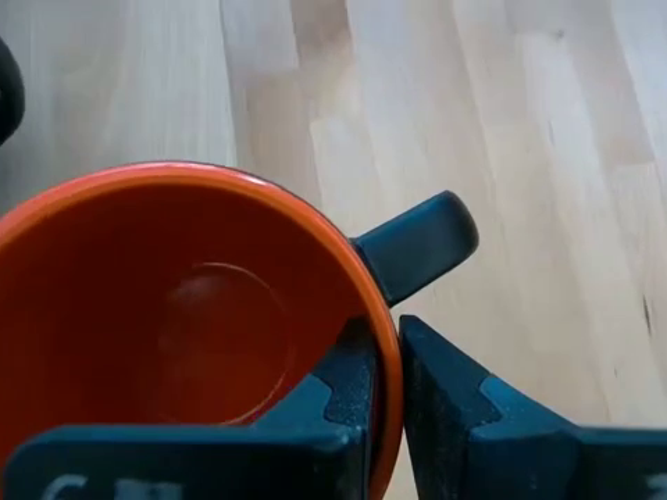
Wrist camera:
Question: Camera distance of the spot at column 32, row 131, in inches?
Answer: roughly 8.0 in

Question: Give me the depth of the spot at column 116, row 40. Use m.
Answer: roughly 0.214 m

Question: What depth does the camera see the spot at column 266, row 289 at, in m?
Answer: roughly 0.139 m

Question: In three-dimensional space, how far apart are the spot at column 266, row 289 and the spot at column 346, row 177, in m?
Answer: roughly 0.232 m

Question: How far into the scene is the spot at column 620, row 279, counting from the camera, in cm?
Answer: roughly 34.6 cm

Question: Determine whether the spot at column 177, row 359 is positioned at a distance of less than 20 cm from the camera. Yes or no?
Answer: yes

